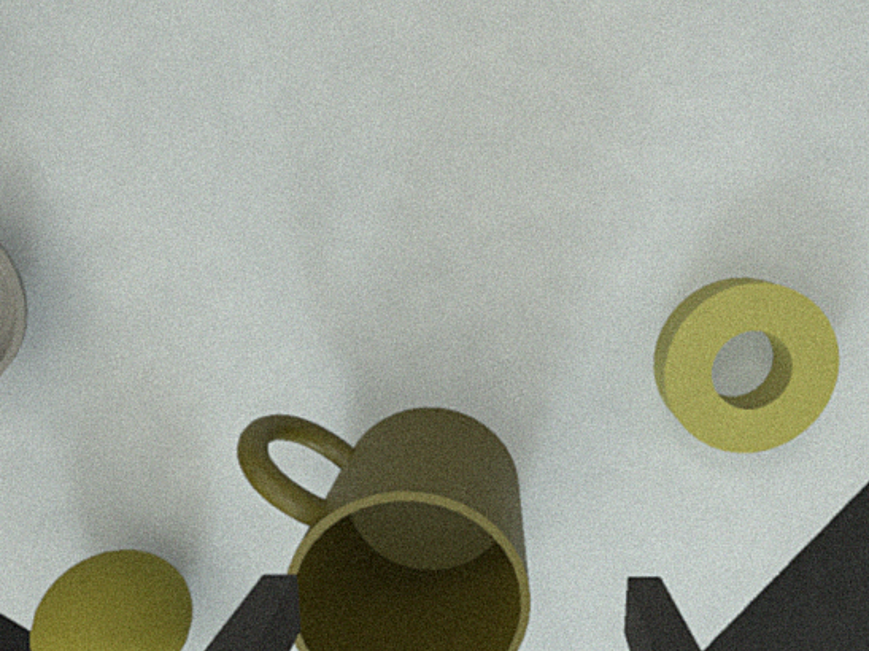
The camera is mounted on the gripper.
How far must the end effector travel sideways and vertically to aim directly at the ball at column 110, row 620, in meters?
Left by 0.136 m, then down by 0.057 m.
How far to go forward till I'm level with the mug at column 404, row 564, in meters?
Approx. 0.126 m.
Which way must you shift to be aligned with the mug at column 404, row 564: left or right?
Left.
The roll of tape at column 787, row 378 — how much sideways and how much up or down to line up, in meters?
Right by 0.123 m, then up by 0.025 m.
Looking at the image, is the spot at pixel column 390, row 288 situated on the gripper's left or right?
Left.
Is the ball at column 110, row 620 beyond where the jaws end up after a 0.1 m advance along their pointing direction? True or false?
False.
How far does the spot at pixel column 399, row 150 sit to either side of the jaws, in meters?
Left by 0.030 m.
